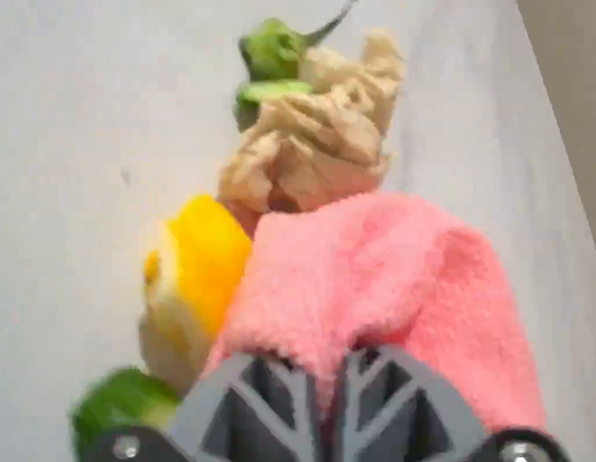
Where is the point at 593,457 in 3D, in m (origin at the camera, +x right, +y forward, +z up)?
(0.241, 0.441, -0.190)

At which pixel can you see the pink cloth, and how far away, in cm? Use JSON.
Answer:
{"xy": [363, 274], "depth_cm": 12.2}

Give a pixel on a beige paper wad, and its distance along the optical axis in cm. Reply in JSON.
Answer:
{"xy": [315, 139], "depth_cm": 13.7}

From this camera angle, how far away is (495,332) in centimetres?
12.1

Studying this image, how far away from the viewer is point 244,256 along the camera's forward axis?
12.2 cm

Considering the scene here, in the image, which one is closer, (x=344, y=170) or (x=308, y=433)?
(x=308, y=433)

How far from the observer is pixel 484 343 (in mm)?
119

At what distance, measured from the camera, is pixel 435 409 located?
0.083m

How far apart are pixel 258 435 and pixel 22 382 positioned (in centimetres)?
4.1

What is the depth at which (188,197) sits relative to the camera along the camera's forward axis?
133mm

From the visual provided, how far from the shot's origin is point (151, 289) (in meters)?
0.116

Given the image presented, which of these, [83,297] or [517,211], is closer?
[83,297]

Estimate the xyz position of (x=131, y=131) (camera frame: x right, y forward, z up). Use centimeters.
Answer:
(-3.7, 12.3, 2.1)

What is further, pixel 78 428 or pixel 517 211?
pixel 517 211

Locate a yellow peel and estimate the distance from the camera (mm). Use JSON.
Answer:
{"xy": [192, 285], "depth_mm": 112}

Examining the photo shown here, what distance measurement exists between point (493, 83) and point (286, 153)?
345 millimetres

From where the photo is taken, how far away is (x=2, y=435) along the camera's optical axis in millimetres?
88

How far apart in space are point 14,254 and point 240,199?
5.4cm

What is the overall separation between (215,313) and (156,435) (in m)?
0.038

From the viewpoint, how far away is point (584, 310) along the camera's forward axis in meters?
0.535
